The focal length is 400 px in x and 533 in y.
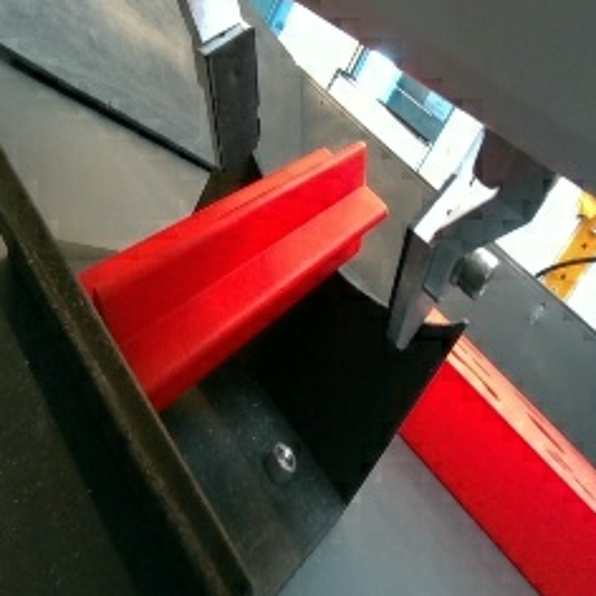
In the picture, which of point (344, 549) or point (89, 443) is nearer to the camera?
point (89, 443)

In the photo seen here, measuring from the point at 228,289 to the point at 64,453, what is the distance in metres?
0.052

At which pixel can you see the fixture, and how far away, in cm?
(256, 458), 13.5 cm

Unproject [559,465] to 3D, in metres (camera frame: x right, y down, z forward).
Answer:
(0.169, 0.082, 0.254)

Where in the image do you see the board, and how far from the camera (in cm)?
[521,470], 23.8 cm

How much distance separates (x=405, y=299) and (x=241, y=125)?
83 millimetres

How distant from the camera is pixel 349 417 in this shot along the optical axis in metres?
0.152

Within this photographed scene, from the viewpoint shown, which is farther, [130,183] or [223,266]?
[130,183]

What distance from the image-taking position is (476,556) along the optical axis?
21.4 centimetres

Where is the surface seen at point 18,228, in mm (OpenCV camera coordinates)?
(-63, -12, 87)

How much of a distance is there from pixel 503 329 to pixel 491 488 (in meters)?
0.318

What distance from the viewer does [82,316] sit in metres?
0.082

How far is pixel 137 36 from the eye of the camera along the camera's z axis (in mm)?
344

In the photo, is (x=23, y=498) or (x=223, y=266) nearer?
(x=23, y=498)

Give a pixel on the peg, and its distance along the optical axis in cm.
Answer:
(231, 268), 11.8 cm

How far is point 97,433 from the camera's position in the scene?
0.341 feet

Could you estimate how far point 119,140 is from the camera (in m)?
0.297

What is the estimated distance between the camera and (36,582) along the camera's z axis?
0.244 feet

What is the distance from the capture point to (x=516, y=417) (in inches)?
10.61

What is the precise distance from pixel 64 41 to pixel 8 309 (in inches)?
9.22
